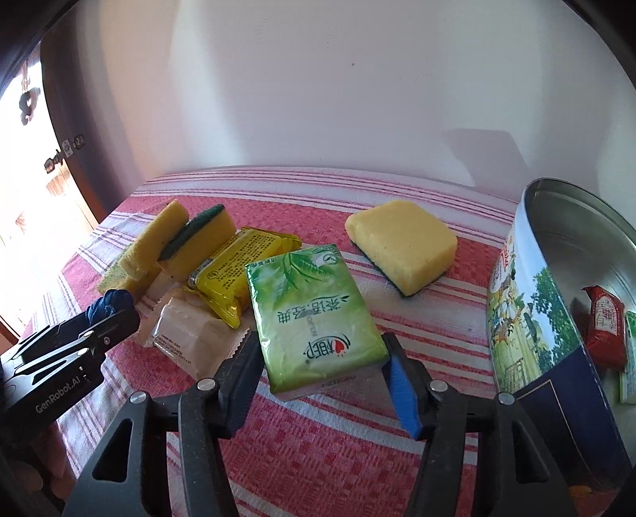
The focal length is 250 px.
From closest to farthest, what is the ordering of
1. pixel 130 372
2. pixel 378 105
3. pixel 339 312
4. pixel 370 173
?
pixel 339 312 < pixel 130 372 < pixel 378 105 < pixel 370 173

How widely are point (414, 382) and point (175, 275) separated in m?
0.170

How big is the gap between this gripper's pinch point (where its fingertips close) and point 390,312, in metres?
0.047

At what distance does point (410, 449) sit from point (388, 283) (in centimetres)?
10.5

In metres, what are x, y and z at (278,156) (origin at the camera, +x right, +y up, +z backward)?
(-0.060, 0.169, -0.321)

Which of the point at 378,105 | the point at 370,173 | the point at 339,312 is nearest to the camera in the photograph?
the point at 339,312

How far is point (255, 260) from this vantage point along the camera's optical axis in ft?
0.527

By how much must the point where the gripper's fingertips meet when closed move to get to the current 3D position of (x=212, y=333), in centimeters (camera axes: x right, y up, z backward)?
(-6.3, 0.3, 0.0)

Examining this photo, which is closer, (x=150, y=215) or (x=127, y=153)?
(x=150, y=215)

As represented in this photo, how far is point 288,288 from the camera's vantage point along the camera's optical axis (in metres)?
0.112

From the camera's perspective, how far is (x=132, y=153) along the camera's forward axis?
0.418 metres

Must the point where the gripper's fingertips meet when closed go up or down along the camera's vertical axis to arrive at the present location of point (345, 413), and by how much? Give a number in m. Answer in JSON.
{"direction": "down", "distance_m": 0.033}

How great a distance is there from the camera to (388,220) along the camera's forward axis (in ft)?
0.523

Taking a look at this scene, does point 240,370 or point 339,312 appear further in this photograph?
point 339,312

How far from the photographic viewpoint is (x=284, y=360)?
3.62 inches

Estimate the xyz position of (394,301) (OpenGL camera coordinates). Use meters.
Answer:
(0.047, -0.017, -0.151)

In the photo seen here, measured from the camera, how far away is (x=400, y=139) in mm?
240

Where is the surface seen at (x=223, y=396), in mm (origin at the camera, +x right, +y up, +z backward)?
(-32, -40, -70)

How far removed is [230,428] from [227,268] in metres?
0.113

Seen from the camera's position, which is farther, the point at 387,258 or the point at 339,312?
the point at 387,258

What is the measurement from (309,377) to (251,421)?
0.175 ft

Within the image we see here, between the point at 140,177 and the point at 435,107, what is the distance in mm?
663

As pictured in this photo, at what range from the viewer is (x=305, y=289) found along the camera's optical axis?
0.366 feet

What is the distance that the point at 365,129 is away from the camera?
247 millimetres

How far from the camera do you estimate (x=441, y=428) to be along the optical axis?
2.12 inches

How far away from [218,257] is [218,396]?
0.116 m

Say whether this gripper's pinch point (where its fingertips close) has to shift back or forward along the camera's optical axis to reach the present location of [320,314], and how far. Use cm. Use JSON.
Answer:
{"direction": "back", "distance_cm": 2.5}
